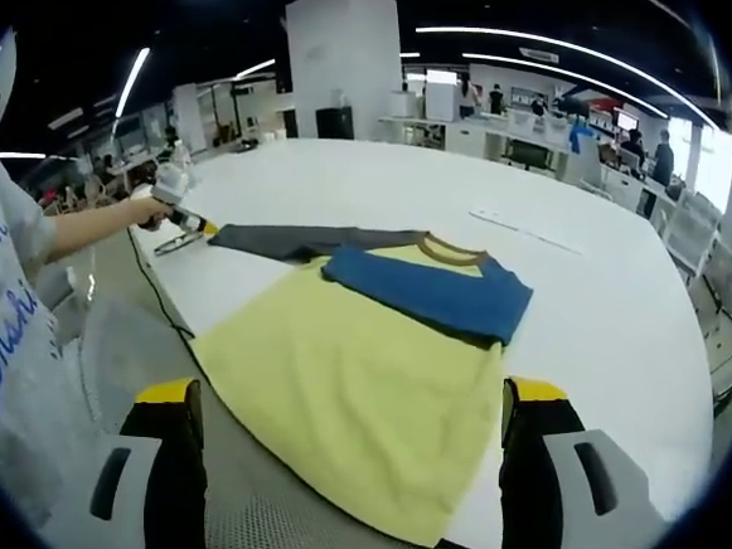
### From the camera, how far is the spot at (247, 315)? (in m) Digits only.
0.355

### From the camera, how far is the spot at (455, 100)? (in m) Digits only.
2.049

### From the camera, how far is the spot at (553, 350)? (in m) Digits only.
0.281

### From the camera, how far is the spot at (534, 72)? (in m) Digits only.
3.981

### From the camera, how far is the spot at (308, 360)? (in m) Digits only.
0.297

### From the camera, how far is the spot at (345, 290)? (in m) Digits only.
0.394

